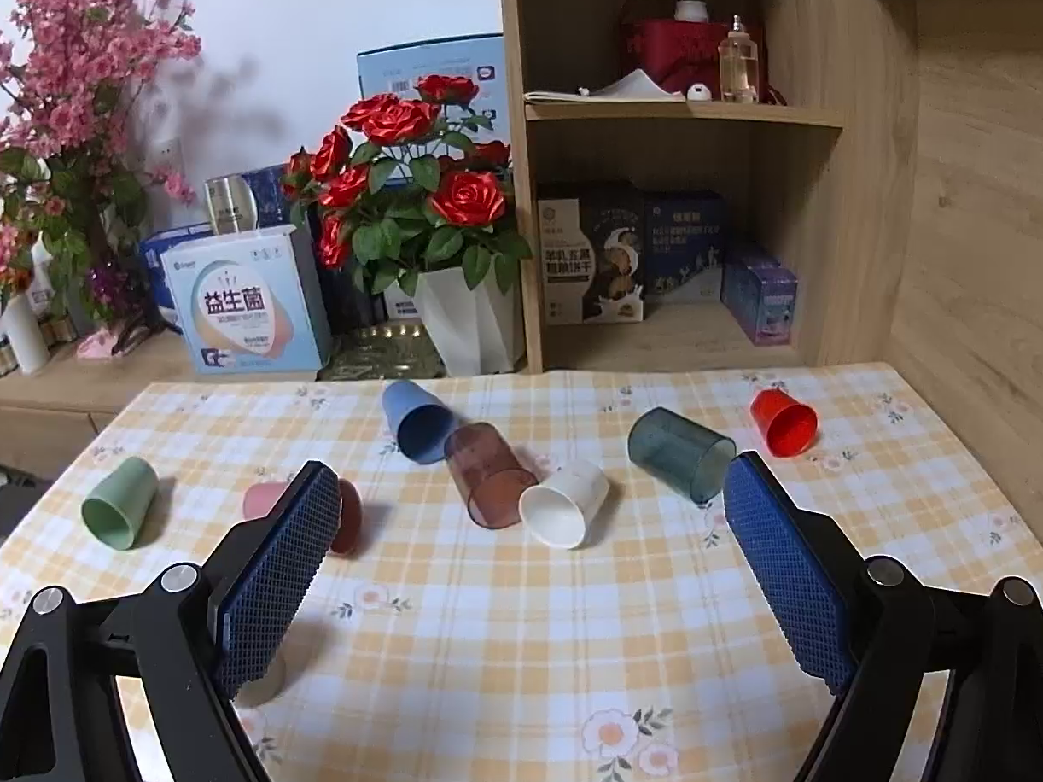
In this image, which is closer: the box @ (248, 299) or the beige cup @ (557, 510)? the beige cup
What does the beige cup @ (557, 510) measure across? 2.3 inches
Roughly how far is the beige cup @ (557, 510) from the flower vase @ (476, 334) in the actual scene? 12.6 inches
